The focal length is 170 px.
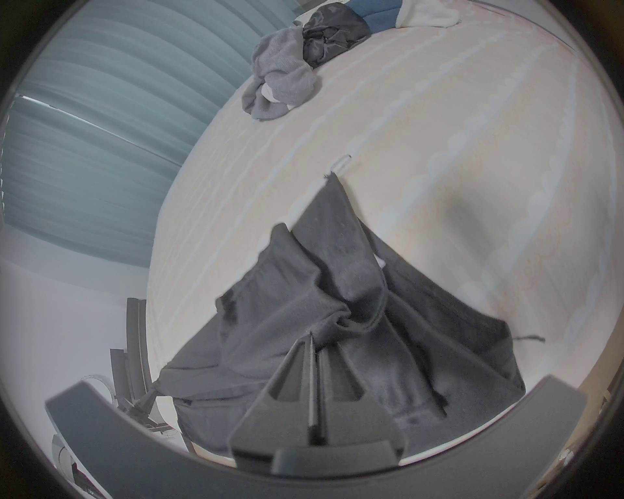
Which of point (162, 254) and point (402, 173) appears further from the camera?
point (162, 254)

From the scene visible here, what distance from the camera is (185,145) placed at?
1.024 metres

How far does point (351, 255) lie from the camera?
0.117m

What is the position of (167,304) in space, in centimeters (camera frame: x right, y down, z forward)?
(-43.4, 16.4, 39.8)

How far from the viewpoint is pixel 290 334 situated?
0.435 feet

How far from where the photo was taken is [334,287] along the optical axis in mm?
120

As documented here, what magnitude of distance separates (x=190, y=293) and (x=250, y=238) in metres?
0.215

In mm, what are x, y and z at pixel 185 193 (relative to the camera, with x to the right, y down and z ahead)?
(-494, -223, 544)

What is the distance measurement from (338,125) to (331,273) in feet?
0.549

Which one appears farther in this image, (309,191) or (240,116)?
(240,116)

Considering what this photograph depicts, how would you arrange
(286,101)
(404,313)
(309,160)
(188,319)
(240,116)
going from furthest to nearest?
1. (240,116)
2. (188,319)
3. (286,101)
4. (309,160)
5. (404,313)

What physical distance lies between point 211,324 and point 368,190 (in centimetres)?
26.7

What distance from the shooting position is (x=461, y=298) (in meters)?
0.080

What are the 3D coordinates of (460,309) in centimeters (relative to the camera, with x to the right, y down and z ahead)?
(9.0, 3.6, 7.8)

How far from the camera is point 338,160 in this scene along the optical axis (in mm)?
155

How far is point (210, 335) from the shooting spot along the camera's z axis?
21.1 cm

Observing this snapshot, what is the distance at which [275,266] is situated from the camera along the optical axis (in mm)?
159

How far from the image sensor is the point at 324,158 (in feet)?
0.547

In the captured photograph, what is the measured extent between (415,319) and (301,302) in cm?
8.2

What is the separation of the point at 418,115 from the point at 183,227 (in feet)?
1.873

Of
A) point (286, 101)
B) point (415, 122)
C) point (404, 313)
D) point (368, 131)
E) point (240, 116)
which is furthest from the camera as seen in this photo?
point (240, 116)

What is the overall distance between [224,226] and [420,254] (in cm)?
27.0

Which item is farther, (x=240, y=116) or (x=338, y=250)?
(x=240, y=116)
